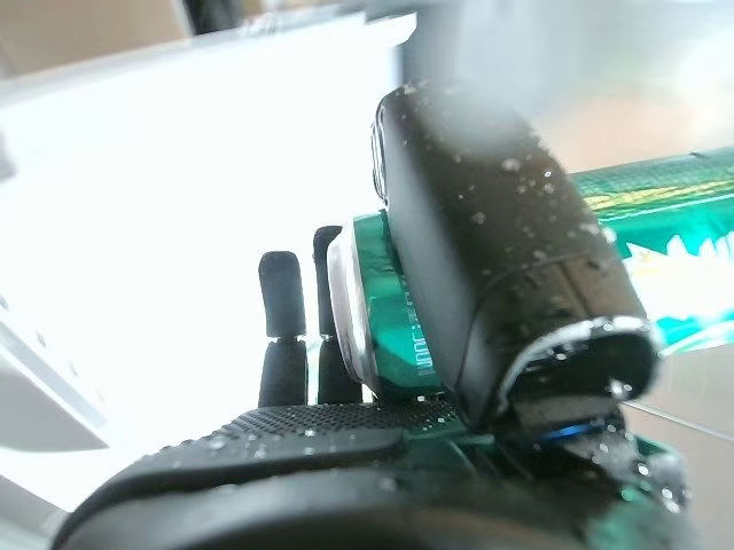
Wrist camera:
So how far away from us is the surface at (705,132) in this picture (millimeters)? 206 mm
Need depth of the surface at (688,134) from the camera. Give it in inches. 8 in
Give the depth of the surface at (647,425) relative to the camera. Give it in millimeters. 401 mm
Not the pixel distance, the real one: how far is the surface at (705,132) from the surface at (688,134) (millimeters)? 8 mm
